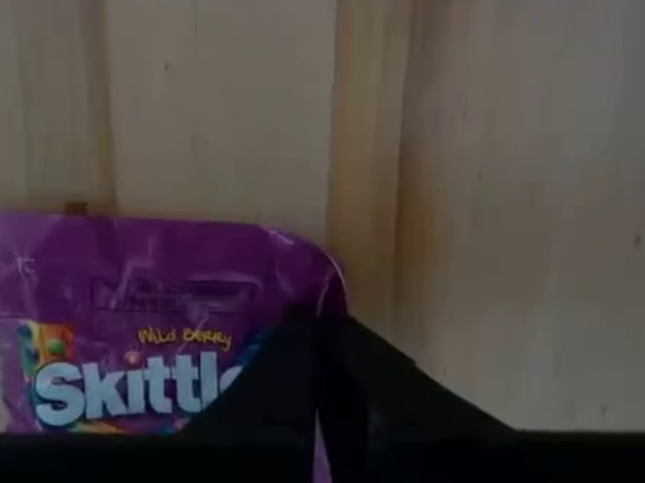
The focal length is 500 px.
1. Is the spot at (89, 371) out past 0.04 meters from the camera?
Yes
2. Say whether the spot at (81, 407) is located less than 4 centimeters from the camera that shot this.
No
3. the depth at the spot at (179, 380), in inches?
3.7 inches
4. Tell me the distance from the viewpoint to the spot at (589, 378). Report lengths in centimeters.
10.7 centimeters
